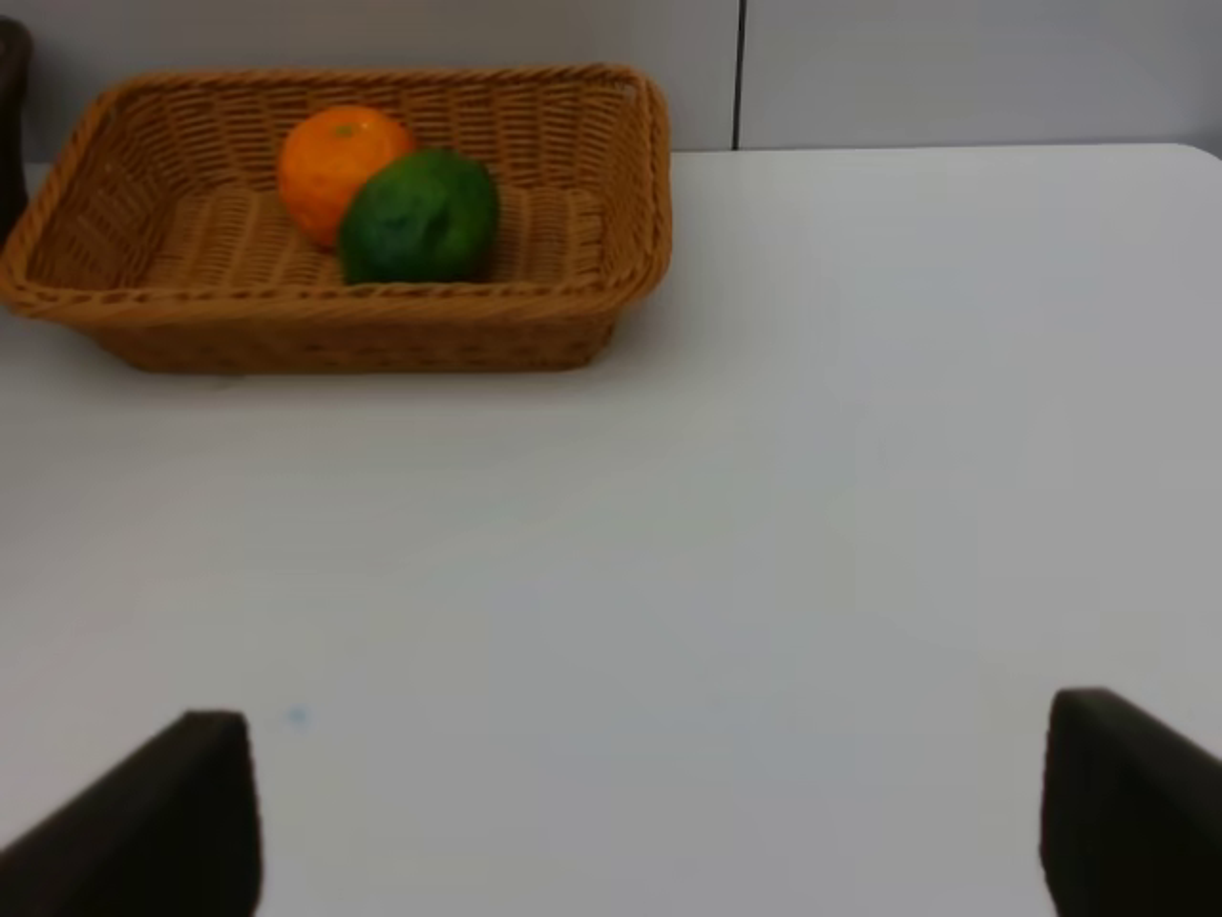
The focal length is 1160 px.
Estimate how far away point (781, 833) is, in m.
0.392
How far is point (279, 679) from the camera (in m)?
0.441
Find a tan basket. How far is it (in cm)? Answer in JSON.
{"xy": [346, 342], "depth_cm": 52.6}
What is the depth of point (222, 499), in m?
0.504
